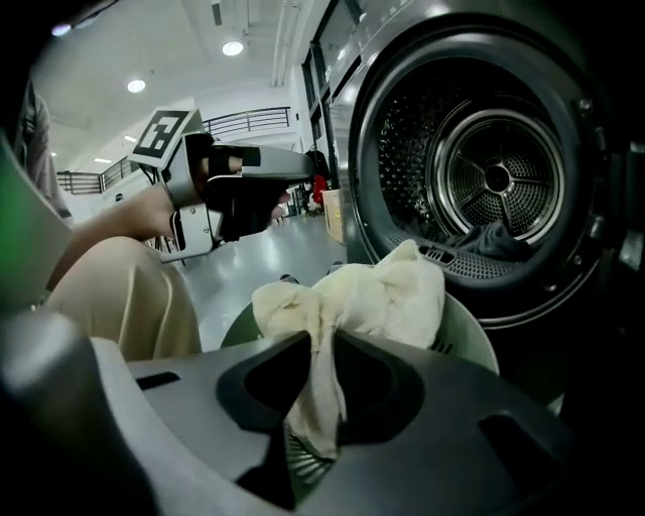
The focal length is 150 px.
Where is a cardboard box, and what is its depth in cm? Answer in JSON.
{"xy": [333, 196], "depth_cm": 127.6}
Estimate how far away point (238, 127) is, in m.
3.693
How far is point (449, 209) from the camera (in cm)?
51.4
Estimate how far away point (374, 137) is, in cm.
29.4
